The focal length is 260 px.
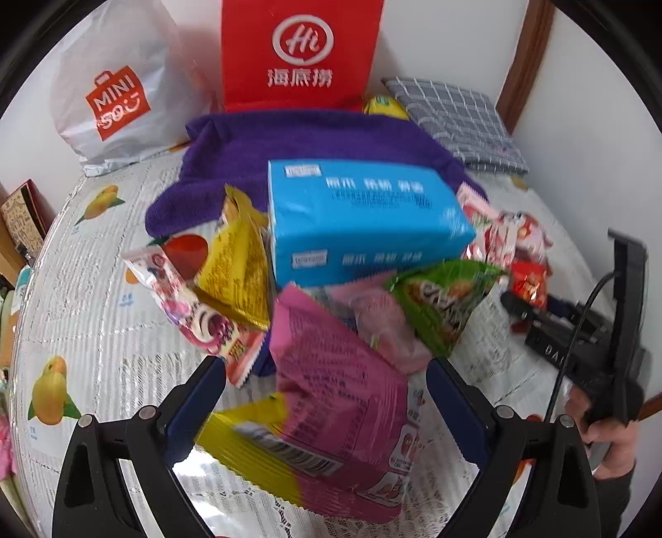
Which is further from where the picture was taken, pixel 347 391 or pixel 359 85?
pixel 359 85

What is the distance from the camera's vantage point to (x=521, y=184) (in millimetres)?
395

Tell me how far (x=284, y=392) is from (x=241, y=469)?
0.115 feet

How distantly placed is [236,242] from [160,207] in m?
0.111

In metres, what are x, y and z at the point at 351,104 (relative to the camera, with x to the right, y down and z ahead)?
(0.041, -0.299, 0.336)

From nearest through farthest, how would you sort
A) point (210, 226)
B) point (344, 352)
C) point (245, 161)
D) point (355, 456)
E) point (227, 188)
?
point (355, 456) → point (344, 352) → point (227, 188) → point (210, 226) → point (245, 161)

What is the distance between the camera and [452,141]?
1.075 feet

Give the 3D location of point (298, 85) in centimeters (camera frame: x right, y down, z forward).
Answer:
(-4.2, -30.0, 28.8)

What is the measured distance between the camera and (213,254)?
0.146 m

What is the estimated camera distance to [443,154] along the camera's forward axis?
0.979 ft

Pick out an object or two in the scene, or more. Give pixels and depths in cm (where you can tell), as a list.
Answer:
- fruit-print tablecloth (83,298)
- red paper bag (299,54)
- blue tissue pack (364,219): 15.4 cm
- green packet (447,298): 15.6 cm
- purple towel (306,145): 30.9 cm
- white MINISO bag (111,86)

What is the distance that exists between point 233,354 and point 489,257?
0.764 feet

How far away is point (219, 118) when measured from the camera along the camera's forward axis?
284 mm

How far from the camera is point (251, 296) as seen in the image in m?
0.155

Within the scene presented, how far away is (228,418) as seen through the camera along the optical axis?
0.246 feet

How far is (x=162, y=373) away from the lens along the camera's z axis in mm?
138

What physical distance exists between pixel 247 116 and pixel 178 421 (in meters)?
0.387

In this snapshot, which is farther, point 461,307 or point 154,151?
point 154,151
